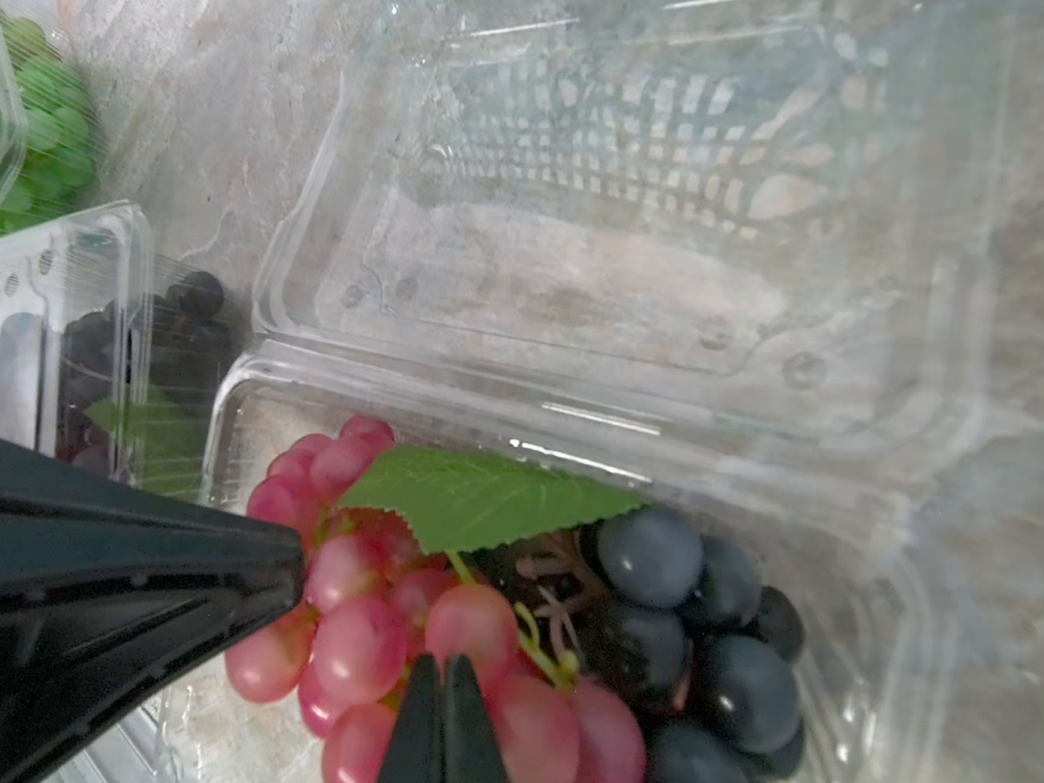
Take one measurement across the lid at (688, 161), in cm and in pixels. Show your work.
True span ≈ 22.5 cm
Opposite edges: (331, 128), (992, 190)
Span in the image = √((992 - 331)² + (190 - 128)²) = 664 px
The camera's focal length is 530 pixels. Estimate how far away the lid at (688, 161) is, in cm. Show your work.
Distance = focal length · true span / span in the image = 530 · 22.5 / 664 = 18.0 cm
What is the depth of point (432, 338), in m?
0.208
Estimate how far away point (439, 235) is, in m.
0.210
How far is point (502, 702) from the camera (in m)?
0.095
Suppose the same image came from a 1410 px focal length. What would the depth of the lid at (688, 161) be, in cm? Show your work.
Distance = focal length · true span / span in the image = 1410 · 22.5 / 664 = 47.8 cm
